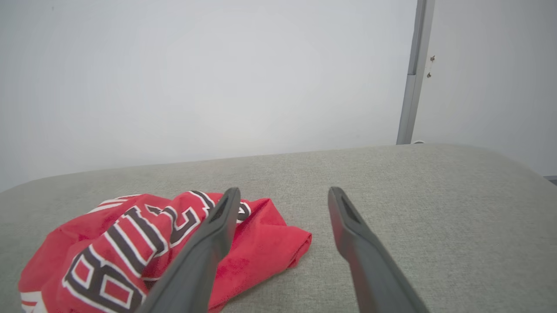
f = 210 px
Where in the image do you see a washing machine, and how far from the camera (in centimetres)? Washing machine not found
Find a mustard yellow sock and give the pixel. Not found
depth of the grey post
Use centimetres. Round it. 53
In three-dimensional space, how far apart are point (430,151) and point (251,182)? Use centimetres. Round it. 31
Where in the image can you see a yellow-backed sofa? Not found
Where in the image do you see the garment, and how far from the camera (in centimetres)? (130,243), 15 cm
